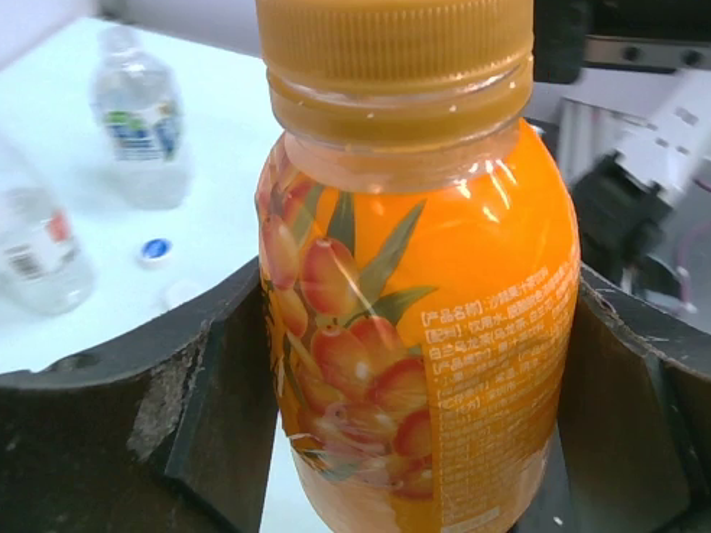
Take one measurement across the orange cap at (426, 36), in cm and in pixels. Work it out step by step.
Actual size ≈ 3.9 cm
Edges: (260, 36), (532, 36)
Apparent size = 532 - 260 = 272 px
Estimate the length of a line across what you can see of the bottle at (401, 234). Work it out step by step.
Actual size ≈ 5.5 cm
Edges: (260, 244), (576, 222)
Apparent size = √((576 - 260)² + (244 - 222)²) = 317 px
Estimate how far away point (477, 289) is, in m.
0.084
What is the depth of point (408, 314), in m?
0.083
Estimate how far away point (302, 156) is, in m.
0.087
